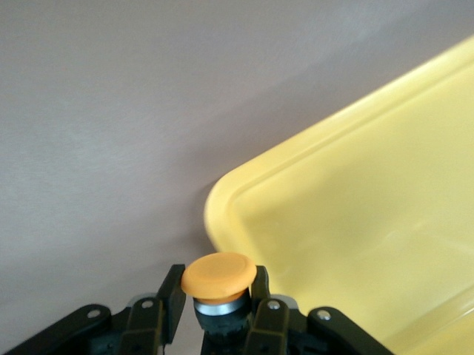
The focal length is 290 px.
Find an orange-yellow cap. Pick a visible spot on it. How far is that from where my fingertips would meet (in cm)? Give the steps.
Where the fingertips would meet: at (219, 282), depth ~ 16.4 cm
Orange-yellow cap: at (218, 277), depth ~ 13.4 cm
Ahead = object depth - fingertip depth = 13.4 - 16.4 = -3.0 cm
Right of the fingertips ~ 0.1 cm
Down from the fingertips ~ -1.3 cm
Distance = sqrt(ahead**2 + right**2 + down**2) = sqrt((-3.0)**2 + 0.1**2 + (-1.3)**2) = 3.3 cm
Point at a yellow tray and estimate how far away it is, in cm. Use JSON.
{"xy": [354, 211], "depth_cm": 25.4}
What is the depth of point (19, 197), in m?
0.222
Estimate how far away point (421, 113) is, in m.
0.252
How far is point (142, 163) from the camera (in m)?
0.230
